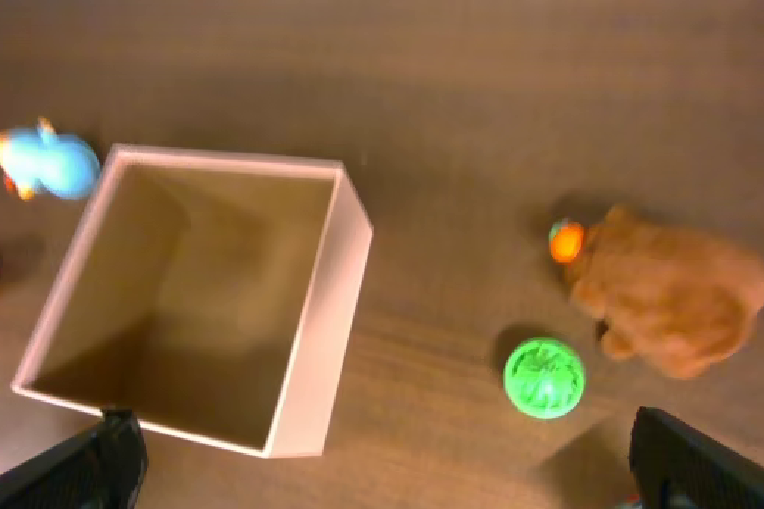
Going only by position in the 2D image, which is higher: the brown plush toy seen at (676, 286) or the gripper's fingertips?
In the 2D image, the brown plush toy seen at (676, 286) appears higher than the gripper's fingertips.
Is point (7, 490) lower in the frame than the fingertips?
Yes.
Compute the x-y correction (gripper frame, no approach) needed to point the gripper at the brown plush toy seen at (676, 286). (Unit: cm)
Move 17.2 centimeters right and 5.4 centimeters down.
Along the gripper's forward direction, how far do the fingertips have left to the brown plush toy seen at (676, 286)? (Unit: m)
Roughly 0.172 meters.
